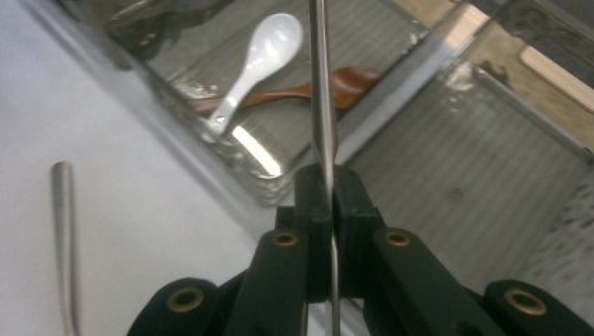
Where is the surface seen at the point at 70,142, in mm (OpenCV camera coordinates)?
(-184, -21, 246)

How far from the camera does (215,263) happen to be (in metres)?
0.222

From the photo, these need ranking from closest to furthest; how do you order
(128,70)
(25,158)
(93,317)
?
(93,317) → (25,158) → (128,70)

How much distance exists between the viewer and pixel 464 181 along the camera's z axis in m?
0.259

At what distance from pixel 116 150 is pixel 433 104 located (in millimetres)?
280

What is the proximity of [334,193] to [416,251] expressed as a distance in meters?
0.028

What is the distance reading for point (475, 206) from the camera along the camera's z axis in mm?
252

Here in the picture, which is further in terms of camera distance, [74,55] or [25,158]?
[74,55]

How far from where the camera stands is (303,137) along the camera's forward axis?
26.1 cm

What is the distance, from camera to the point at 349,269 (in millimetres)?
77

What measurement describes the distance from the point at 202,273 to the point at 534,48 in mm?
353

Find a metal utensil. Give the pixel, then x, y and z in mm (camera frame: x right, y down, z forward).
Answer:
(321,104), at (8, -20, 97)

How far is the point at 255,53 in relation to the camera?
267 mm

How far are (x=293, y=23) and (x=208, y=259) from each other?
0.694 feet

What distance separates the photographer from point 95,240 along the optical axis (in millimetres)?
221

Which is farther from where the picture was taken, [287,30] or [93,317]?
[287,30]

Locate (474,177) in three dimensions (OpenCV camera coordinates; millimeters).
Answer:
(153, 8, 261)

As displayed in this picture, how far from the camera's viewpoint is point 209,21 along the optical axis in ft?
0.964
